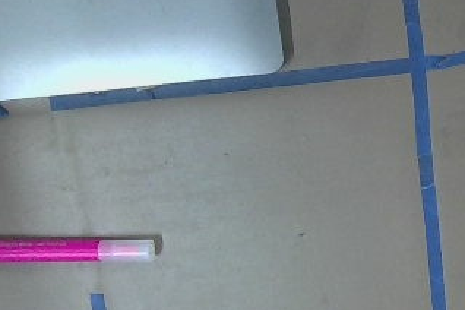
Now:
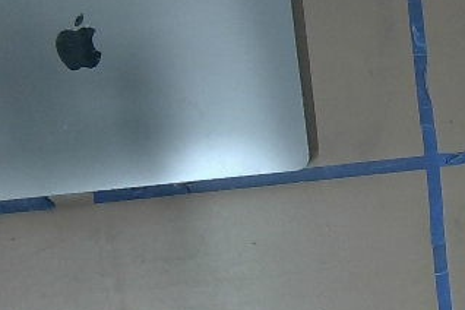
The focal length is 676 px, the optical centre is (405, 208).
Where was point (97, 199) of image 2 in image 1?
[54, 106]
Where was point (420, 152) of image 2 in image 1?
[405, 54]
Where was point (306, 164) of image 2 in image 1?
[280, 67]
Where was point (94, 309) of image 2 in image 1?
[56, 225]
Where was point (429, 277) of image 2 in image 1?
[414, 190]
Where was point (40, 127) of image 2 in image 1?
out of view
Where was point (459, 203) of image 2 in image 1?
[447, 111]
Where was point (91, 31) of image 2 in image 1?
out of view
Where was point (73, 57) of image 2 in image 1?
out of view
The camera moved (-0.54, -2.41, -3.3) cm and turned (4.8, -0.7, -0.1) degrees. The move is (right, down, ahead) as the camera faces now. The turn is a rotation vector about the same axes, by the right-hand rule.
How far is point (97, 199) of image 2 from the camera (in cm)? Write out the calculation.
In image 1: (54, 106)
Lens distortion: small
Without the rotation = (54, 106) rotated by (-4.8, 0.7, 0.1) degrees = (68, 163)
Shift in y = 163 − 199 = -36 px
Pixels from centre = 163 − 208 = -45 px
Depth = (focal length × move down − pixels from centre × move ahead) / shift = (676 × (-2.41) − (-45) × (-3.3)) / (-36) = (-1629.16 − 148.5) / (-36) = -1777.66 / (-36) = 49.4 cm
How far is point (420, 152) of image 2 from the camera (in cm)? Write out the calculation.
In image 1: (405, 54)
Lens distortion: small
Without the rotation = (405, 54) rotated by (-4.8, 0.7, 0.1) degrees = (413, 113)
Shift in y = 113 − 152 = -39 px
Pixels from centre = 113 − 208 = -95 px
Depth = (focal length × move down − pixels from centre × move ahead) / shift = (676 × (-2.41) − (-95) × (-3.3)) / (-39) = (-1629.16 − 313.5) / (-39) = -1942.66 / (-39) = 49.8 cm
